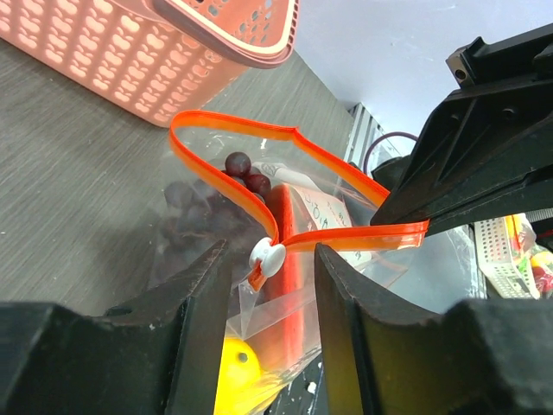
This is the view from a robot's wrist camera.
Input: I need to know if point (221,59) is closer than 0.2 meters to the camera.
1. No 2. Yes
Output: 1
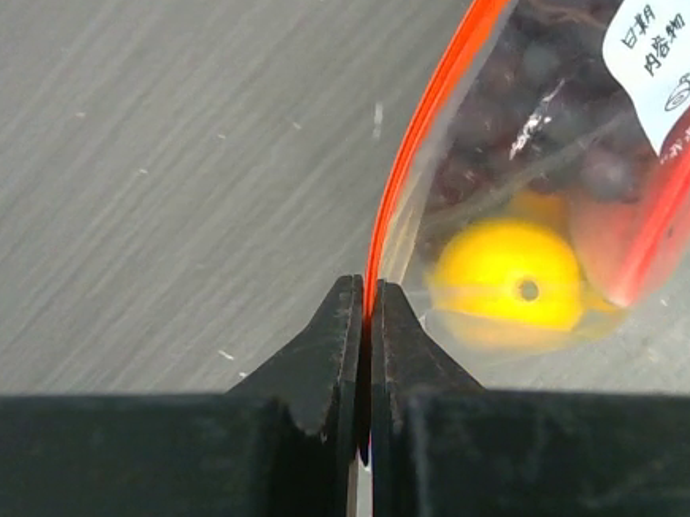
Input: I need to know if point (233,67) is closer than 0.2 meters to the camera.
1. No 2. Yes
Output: 1
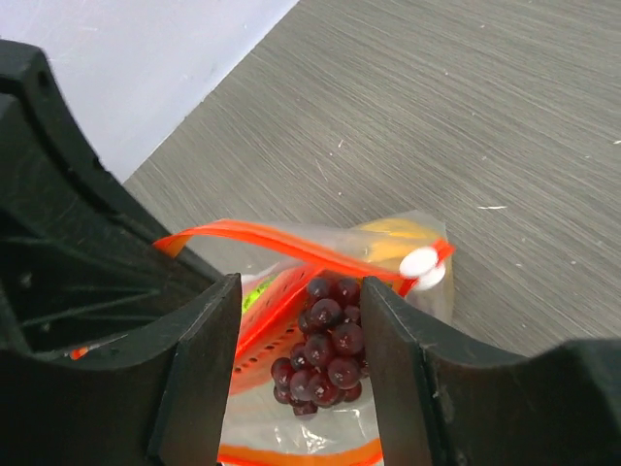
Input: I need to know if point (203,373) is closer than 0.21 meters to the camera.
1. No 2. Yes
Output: 2
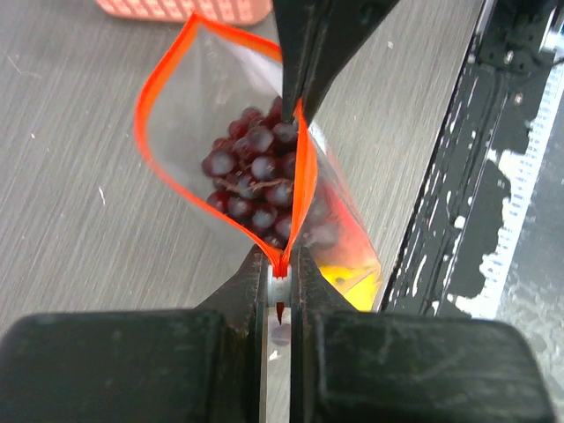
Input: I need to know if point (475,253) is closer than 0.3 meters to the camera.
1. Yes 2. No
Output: 2
